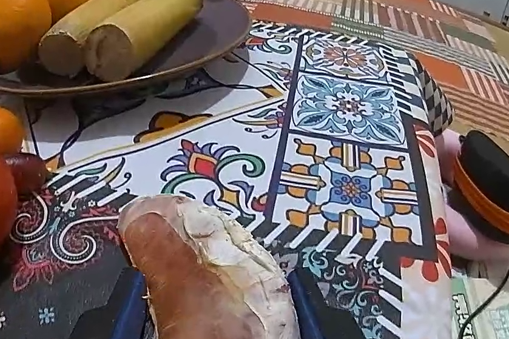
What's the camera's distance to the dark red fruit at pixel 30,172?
Around 15.1 centimetres
